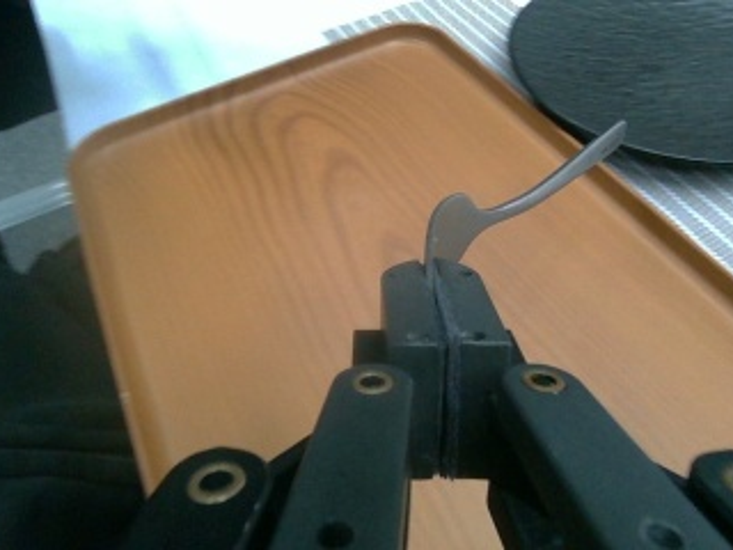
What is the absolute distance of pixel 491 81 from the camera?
31.9 cm

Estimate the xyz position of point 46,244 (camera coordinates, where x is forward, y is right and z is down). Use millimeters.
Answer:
(1266, -803, -78)

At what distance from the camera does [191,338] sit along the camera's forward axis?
239mm

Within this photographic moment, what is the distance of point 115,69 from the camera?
1.236ft

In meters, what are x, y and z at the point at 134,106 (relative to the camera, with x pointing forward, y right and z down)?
(0.351, -0.163, -0.118)

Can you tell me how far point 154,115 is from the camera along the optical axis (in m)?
0.325

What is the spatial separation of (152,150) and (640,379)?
30.2 cm

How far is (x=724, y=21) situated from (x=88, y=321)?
1.557 ft

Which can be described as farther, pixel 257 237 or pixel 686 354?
pixel 257 237

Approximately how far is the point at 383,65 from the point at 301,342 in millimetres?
217

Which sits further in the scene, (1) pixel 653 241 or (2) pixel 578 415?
(1) pixel 653 241

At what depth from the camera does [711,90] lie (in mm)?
300

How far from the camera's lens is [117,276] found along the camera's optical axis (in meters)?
0.264

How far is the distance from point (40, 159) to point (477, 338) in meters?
1.640

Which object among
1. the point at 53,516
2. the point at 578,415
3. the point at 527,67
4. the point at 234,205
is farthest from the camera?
the point at 527,67

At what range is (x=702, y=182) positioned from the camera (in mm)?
270

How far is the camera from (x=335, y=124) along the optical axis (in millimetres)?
317
